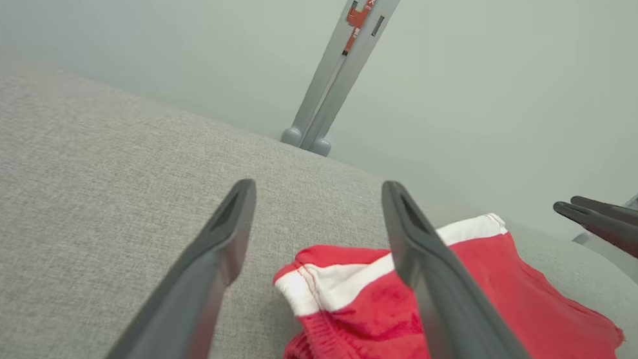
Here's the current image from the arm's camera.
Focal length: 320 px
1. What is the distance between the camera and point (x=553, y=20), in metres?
0.574 m
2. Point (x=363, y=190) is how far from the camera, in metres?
0.335 m
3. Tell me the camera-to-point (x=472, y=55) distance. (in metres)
0.600 m
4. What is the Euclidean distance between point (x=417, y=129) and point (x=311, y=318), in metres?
0.616 m
